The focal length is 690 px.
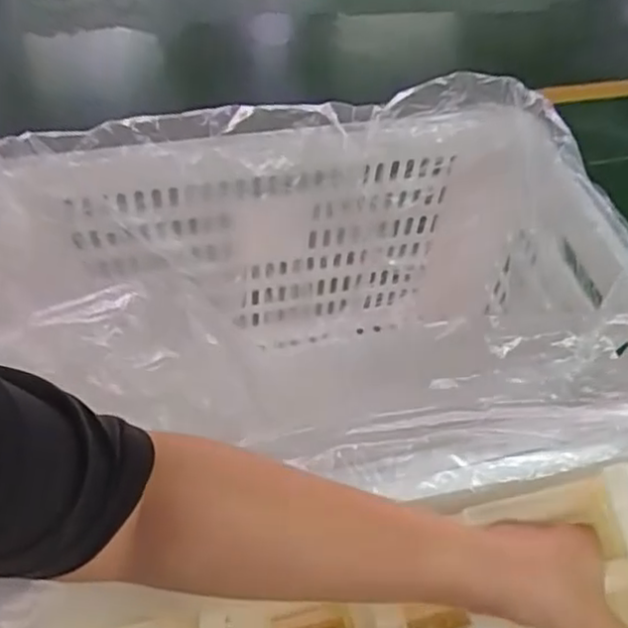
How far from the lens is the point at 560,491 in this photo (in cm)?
41.7

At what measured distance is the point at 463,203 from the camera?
0.79 meters

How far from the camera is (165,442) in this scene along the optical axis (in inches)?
13.82

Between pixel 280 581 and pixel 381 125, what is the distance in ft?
1.53

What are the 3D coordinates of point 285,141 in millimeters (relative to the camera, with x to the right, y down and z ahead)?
(-26, -162, 659)

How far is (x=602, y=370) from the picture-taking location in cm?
48.0

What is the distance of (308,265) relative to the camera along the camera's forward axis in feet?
2.70

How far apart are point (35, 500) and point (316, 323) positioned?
63.1 centimetres

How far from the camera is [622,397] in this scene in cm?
47.6

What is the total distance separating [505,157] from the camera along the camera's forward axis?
714 millimetres

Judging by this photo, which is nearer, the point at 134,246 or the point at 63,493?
the point at 63,493

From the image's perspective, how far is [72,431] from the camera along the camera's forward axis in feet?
1.03

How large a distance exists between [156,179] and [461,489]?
39.2 cm

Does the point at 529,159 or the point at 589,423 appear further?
the point at 529,159

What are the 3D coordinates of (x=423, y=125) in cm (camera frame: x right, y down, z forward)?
(10.9, -18.6, 69.4)

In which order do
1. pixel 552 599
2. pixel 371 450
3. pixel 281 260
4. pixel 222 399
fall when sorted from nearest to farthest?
1. pixel 552 599
2. pixel 371 450
3. pixel 222 399
4. pixel 281 260

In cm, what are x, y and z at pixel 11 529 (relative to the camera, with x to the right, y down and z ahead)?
(-11.9, 8.5, 26.7)

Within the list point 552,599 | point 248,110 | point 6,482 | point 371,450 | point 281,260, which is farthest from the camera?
point 281,260

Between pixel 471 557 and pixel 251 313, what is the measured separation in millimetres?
541

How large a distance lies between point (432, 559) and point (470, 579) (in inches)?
0.97

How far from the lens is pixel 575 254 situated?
0.62m

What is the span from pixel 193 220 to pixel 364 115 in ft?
0.66

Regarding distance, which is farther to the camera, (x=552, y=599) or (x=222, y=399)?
(x=222, y=399)
